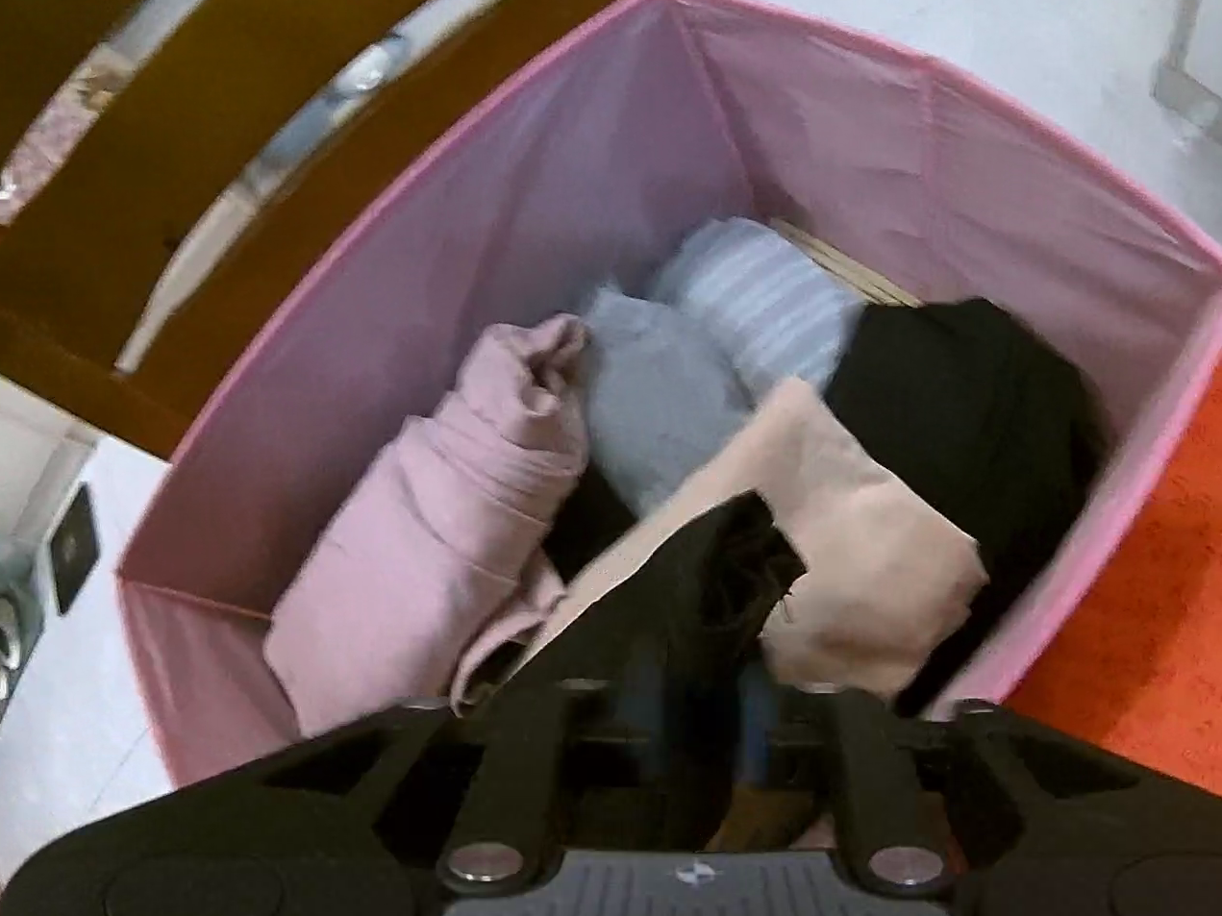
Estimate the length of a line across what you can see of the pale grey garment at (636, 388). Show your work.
Actual size ≈ 6.9 cm
Edge pixels: (589, 433), (701, 330)
Apparent size = √((701 − 589)² + (433 − 330)²) = 152 px
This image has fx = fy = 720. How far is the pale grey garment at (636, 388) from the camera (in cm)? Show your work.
Depth = focal length × actual size / apparent size = 720 × 6.9 / 152 = 32.7 cm
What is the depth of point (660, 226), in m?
0.344
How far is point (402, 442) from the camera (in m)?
0.294
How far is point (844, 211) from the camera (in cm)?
32.8
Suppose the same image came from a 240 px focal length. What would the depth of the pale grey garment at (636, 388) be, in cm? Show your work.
Depth = focal length × actual size / apparent size = 240 × 6.9 / 152 = 10.9 cm
